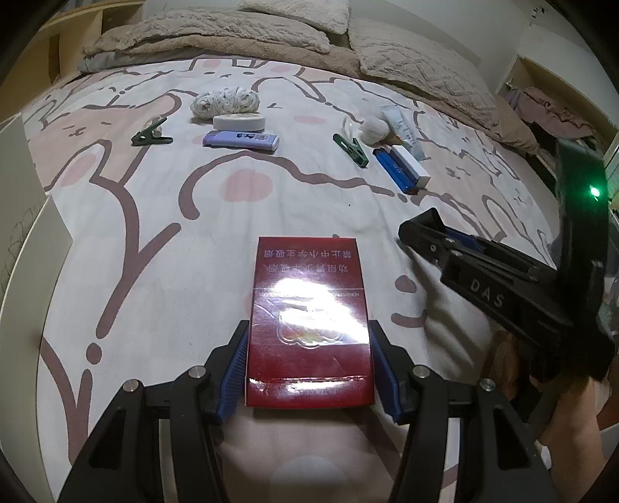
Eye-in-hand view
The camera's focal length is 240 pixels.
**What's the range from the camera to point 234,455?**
8.1cm

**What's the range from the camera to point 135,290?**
11.3cm

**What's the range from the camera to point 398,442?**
9.8cm

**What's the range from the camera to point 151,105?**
24.3cm

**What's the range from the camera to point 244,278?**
13.5cm

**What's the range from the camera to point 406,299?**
15.1cm

